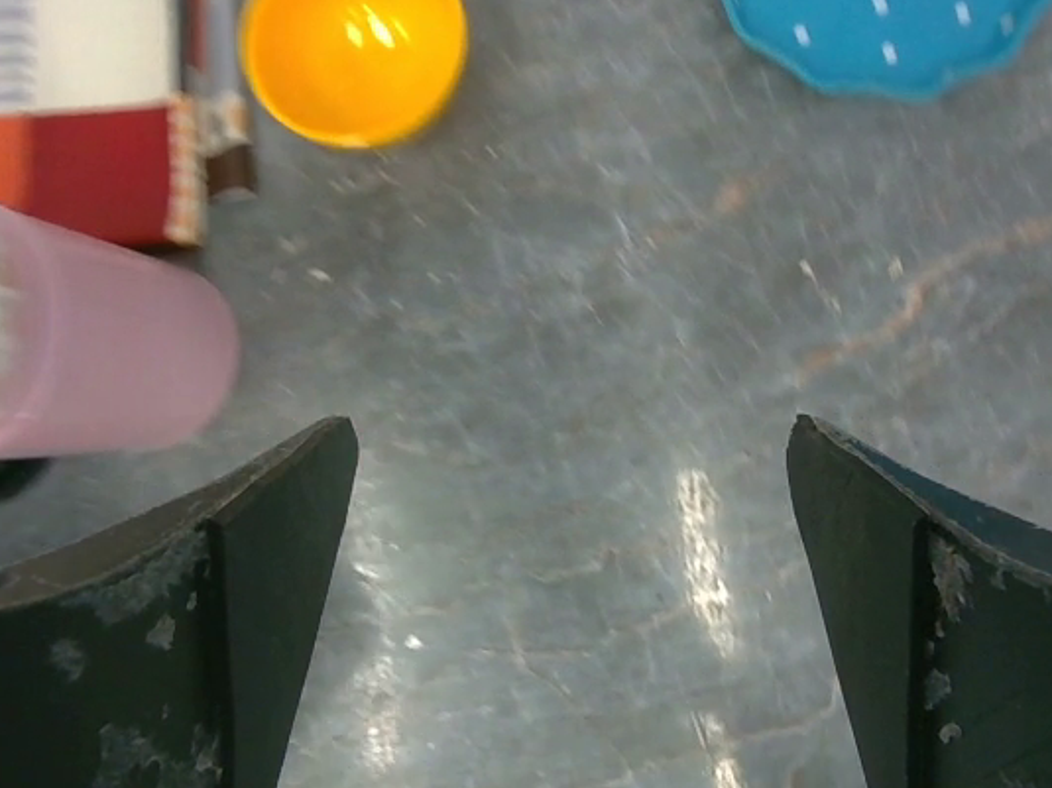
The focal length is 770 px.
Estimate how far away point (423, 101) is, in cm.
39.6
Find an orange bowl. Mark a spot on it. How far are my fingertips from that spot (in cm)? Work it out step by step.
Where the fingertips would meet: pixel (570, 435), depth ≈ 14.9 cm
Orange bowl: pixel (354, 42), depth ≈ 41.4 cm
Ahead = object depth - fingertip depth = 41.4 - 14.9 = 26.5 cm
Right of the fingertips ≈ -12.0 cm
Down from the fingertips ≈ -17.5 cm
Total distance = √(ahead² + right² + down²) = √(26.5² + (-12.0)² + (-17.5)²) = 33.9 cm
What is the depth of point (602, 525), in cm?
40.5
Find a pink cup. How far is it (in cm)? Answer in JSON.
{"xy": [122, 337], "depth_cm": 32.9}
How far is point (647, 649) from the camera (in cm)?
39.7
